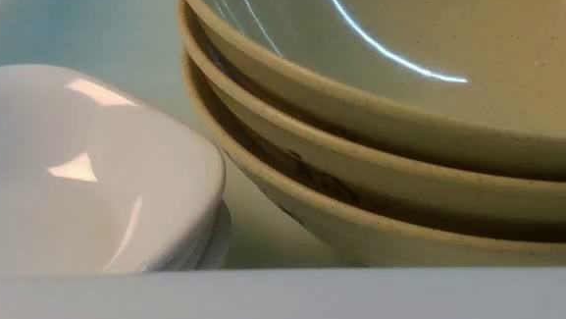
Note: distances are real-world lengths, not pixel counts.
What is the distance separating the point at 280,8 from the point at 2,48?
215 millimetres

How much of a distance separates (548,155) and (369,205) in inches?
2.22

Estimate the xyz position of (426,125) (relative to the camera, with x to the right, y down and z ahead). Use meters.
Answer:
(0.039, -0.009, 0.239)

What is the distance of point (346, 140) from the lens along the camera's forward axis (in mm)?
254

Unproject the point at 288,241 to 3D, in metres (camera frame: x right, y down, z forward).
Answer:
(0.003, 0.033, 0.362)

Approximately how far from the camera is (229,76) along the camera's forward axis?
273 millimetres

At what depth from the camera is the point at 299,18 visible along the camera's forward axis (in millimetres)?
365

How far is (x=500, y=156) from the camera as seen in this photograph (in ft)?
0.783

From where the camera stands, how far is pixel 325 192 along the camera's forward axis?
10.61 inches

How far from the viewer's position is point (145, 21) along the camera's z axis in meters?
0.535

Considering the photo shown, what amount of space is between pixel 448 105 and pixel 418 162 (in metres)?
0.134

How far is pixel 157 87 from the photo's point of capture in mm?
475

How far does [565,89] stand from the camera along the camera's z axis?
359 millimetres

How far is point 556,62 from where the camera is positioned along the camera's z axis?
0.367m

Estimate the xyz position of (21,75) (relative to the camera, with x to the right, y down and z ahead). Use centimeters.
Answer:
(-9.0, -3.0, 31.9)
